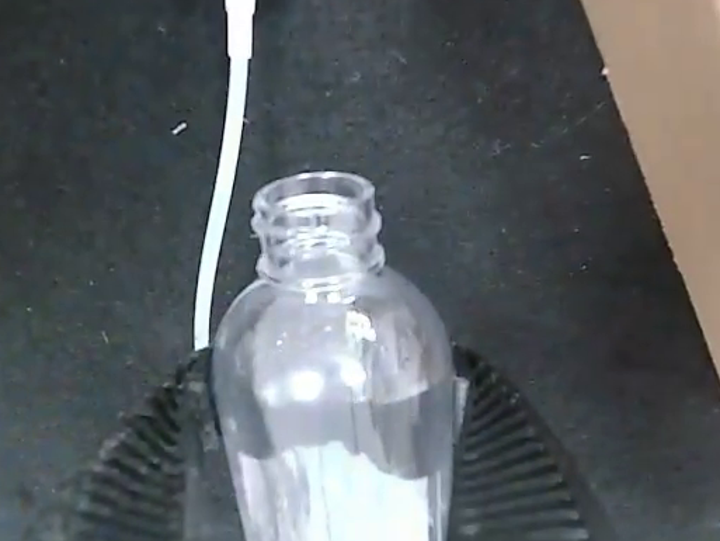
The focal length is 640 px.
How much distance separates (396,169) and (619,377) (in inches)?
3.11

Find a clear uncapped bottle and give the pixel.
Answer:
(323, 311)

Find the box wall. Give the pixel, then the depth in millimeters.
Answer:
(681,127), 112 millimeters

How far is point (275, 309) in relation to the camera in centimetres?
11.5

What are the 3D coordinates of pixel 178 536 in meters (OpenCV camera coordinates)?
(-0.026, 0.038, 0.090)

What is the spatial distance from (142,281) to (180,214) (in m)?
0.019

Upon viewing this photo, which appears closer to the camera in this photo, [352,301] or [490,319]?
[352,301]

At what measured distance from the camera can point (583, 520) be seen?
8.7 centimetres

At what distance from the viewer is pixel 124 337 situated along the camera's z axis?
0.152 metres

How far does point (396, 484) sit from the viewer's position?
0.390ft

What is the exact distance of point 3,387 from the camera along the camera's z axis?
0.156 m

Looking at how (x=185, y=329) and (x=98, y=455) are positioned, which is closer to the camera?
(x=98, y=455)

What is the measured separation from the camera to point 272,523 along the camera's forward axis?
12.1 cm

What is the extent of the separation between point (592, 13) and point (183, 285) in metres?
0.103

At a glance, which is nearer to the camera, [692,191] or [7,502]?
[692,191]

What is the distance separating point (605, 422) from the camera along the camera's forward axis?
0.168 m

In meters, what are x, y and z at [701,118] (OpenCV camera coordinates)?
(0.053, -0.024, 0.103)

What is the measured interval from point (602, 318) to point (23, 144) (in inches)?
5.42

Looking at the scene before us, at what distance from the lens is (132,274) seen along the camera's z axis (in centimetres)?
14.6
